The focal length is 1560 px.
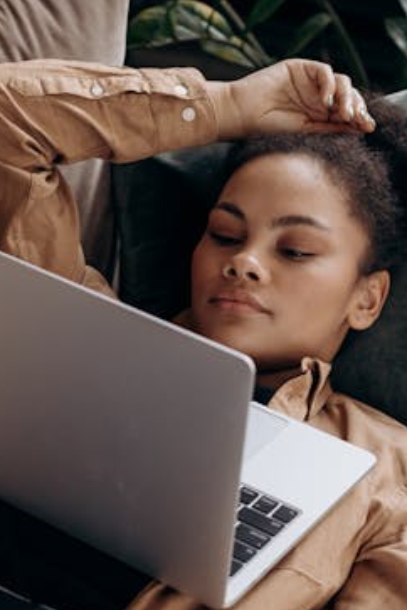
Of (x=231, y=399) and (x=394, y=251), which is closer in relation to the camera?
(x=231, y=399)

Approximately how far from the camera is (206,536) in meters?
1.16

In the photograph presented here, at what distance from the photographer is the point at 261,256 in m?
1.48

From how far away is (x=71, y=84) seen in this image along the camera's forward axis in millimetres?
1531

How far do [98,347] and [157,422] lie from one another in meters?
0.07

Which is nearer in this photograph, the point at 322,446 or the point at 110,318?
the point at 110,318

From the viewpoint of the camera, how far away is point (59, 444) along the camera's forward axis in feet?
3.96

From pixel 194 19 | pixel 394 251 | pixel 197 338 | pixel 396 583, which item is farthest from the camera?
pixel 194 19

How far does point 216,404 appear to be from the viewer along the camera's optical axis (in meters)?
1.09

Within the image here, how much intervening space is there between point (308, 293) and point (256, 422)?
0.15 meters

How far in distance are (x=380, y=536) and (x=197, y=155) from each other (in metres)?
0.50

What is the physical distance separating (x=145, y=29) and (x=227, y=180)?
627mm

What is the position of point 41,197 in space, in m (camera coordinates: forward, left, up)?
(1.51, 0.16, 0.10)

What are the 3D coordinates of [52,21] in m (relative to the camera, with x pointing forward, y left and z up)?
(1.63, 0.16, 0.30)

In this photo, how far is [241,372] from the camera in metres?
1.06

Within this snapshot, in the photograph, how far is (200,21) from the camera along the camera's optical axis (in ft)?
7.13

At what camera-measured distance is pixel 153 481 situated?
116cm

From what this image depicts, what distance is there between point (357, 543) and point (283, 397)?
0.53ft

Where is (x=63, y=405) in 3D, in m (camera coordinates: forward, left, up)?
(1.18, 0.11, -0.08)

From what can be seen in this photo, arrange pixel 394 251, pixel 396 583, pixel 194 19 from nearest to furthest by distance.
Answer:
pixel 396 583 < pixel 394 251 < pixel 194 19

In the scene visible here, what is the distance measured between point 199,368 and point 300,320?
0.42 m

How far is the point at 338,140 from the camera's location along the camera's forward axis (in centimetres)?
158

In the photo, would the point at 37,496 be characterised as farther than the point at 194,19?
No
